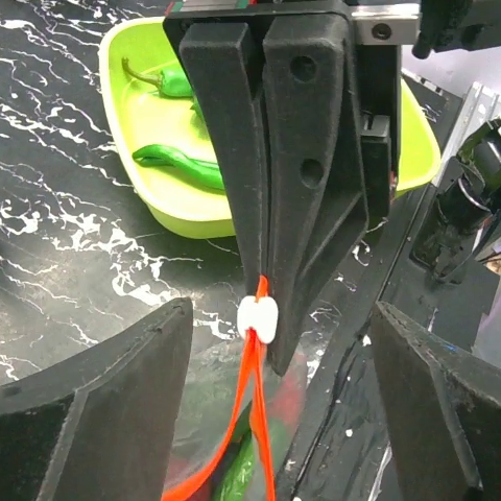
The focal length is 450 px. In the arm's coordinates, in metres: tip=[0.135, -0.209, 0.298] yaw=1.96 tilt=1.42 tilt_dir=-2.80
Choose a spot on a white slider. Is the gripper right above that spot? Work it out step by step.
White slider: pixel (259, 312)
Where the gripper would land: (268, 325)
Gap right in the picture ~ -0.004 m
Gap up in the picture ~ 0.004 m
Picture right, in the arm's axes = (cos(yaw), sin(yaw)) = (cos(1.96), sin(1.96)) = (-0.379, 0.925)
Picture up, in the arm's axes = (-sin(yaw), cos(yaw)) = (-0.925, -0.379)
Move = gap right * picture right + gap up * picture up = -0.004 * (-0.379, 0.925) + 0.004 * (-0.925, -0.379) = (-0.002, -0.005) m
Target = tip + move = (0.135, -0.209) + (-0.002, -0.005) = (0.133, -0.214) m
Length of the move = sqrt((-0.002)**2 + (-0.005)**2) = 0.005 m
Lined up (within 0.02 m)? 0.005 < 0.02, so yes
